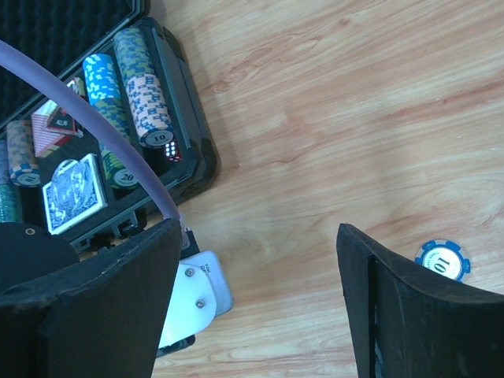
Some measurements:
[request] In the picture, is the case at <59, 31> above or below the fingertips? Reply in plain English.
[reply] The case at <59, 31> appears above the fingertips in the picture.
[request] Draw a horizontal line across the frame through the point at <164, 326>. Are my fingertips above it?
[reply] Yes.
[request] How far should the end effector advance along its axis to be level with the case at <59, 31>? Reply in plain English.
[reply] The approach depth from the fingertips to the case at <59, 31> is about 32.9 centimeters.
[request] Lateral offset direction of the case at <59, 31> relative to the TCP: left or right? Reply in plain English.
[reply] The case at <59, 31> lies to the gripper's left.
